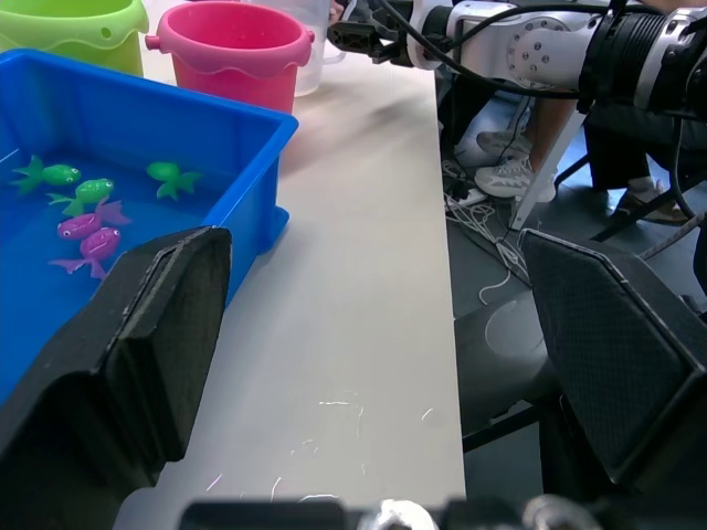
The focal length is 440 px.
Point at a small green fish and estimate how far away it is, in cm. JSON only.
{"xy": [166, 171], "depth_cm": 29.5}
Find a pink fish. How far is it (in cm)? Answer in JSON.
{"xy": [80, 226], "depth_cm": 25.6}
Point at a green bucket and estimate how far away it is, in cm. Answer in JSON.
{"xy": [94, 32], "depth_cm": 29.6}
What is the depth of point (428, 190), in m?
0.38
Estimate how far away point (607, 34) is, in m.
0.31
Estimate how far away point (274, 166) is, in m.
0.25
